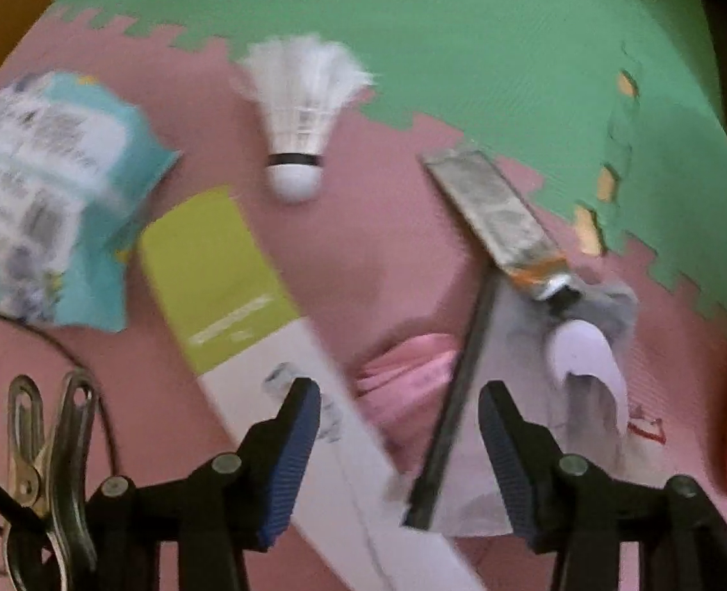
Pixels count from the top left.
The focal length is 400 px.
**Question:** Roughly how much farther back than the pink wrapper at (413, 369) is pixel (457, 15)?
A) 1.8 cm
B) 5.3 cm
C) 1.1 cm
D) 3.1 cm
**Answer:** B)

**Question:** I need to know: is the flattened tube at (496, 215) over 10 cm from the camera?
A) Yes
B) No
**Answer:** A)

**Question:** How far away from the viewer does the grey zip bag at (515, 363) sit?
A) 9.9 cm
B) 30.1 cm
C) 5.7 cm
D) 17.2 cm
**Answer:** D)

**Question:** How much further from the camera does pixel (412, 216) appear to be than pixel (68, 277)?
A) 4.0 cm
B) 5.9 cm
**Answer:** B)

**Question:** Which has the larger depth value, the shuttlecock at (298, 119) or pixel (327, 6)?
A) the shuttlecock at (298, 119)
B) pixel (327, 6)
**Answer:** B)

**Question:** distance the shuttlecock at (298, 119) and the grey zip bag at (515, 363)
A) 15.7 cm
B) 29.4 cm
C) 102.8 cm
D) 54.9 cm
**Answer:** A)

